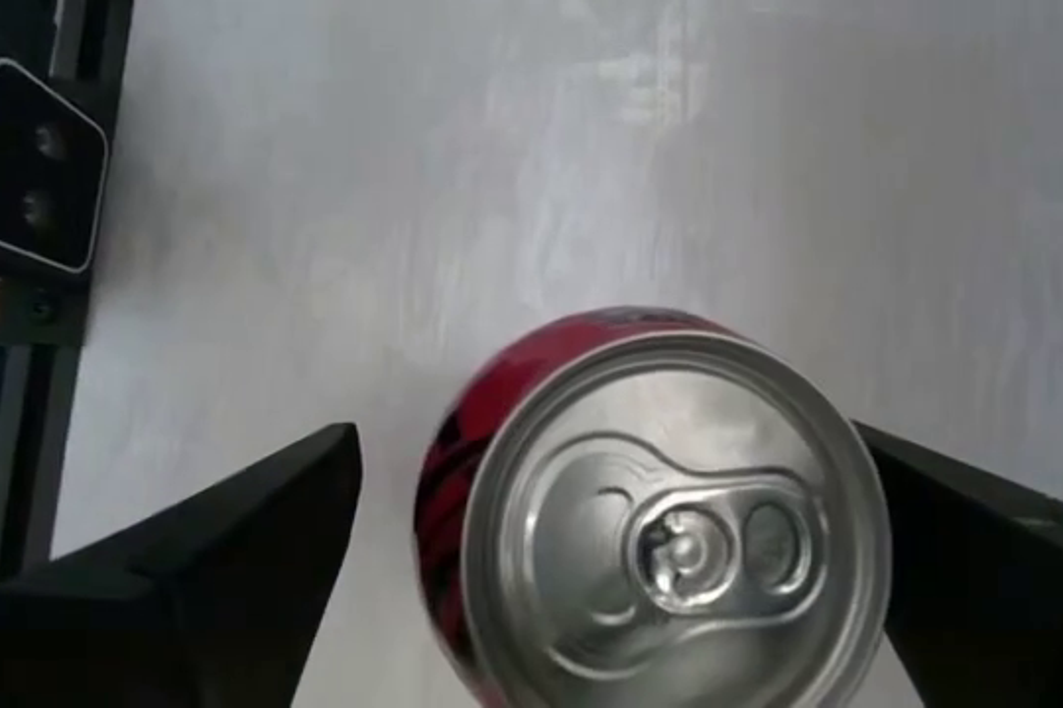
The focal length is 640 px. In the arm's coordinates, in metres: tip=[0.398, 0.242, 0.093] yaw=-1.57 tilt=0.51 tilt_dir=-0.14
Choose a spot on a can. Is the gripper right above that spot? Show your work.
Can: at (654, 553)
Where the gripper would land: (592, 463)
Gap right in the image: about 0.001 m
Gap up in the image: about -0.009 m
Image right, in the arm's axes = (cos(yaw), sin(yaw)) = (cos(-1.57), sin(-1.57)) = (0.001, -1.000)
Image up, in the arm's axes = (-sin(yaw), cos(yaw)) = (1.000, 0.001)
Move = gap right * image right + gap up * image up = 0.001 * (0.001, -1.000) + (-0.009) * (1.000, 0.001) = (-0.009, -0.001) m
New position = tip + move = (0.398, 0.242) + (-0.009, -0.001) = (0.389, 0.241) m
Length of the move = sqrt((-0.009)^2 + (-0.001)^2) = 0.009 m
Lined up (within 0.02 m)? 0.009 < 0.02, so yes
